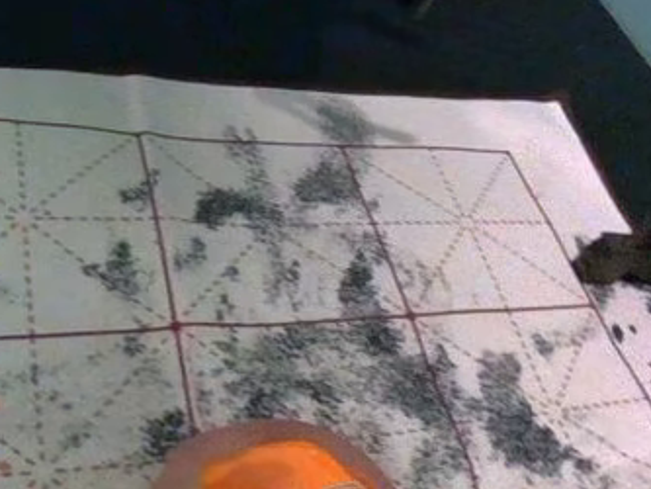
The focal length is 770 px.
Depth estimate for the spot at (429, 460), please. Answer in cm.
27.6cm

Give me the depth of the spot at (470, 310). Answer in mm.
331mm

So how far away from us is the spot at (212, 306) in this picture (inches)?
11.4in

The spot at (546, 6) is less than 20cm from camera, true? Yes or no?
No

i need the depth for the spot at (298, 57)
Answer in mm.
410mm

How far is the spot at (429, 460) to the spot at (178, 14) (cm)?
25.8cm

